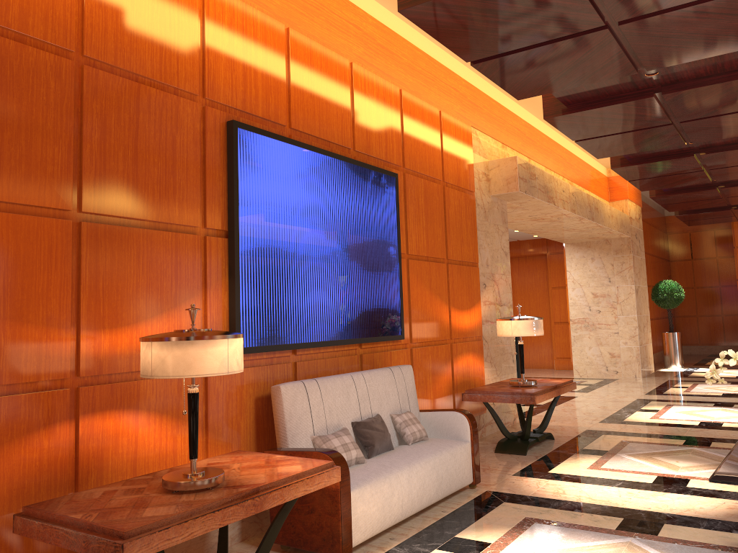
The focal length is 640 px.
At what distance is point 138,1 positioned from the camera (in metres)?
3.53

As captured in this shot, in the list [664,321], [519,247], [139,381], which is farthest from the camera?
[664,321]

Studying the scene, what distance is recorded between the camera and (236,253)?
3.90m

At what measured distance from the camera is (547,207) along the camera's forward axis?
8.63 m

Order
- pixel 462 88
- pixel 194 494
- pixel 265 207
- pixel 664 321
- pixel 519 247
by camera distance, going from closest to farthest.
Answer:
1. pixel 194 494
2. pixel 265 207
3. pixel 462 88
4. pixel 519 247
5. pixel 664 321

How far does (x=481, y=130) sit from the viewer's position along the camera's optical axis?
24.8ft

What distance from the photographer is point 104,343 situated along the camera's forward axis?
10.4 ft

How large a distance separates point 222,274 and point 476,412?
3.80 meters

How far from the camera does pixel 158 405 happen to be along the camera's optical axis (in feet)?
11.2

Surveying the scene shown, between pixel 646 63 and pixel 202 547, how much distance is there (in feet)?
15.6

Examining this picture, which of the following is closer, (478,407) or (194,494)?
(194,494)

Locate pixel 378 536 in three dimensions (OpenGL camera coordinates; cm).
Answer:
(6, -173, -387)

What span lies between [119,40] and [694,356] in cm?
1775

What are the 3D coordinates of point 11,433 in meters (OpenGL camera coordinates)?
(-1.55, -0.79, -2.76)

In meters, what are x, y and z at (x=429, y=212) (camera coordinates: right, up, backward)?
(0.58, 0.38, -6.20)

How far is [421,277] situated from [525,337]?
397 inches

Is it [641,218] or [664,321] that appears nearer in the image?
[641,218]

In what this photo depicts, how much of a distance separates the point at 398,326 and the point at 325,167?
154 cm

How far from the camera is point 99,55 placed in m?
3.29

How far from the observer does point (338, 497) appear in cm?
345

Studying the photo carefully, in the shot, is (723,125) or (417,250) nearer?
(417,250)

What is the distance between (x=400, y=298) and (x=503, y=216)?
294cm

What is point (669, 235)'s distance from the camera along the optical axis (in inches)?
729
